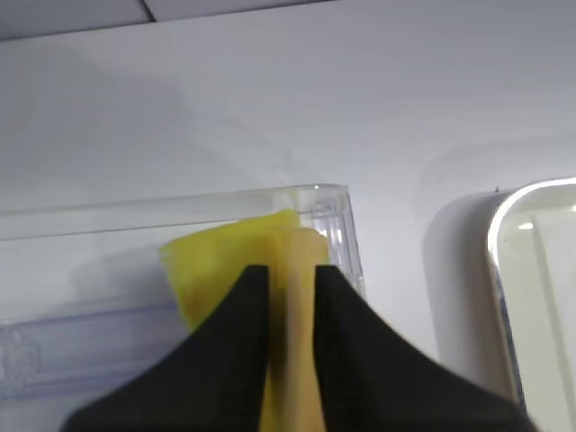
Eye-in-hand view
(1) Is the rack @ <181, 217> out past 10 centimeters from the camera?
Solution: Yes
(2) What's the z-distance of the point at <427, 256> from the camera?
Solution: Somewhere near 20.8 centimeters.
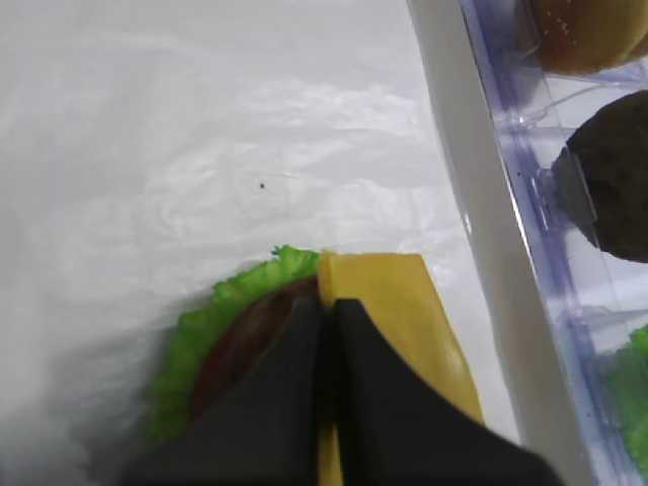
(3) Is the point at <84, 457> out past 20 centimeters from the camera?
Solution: No
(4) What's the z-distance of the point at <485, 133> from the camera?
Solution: Somewhere near 25.7 centimeters.
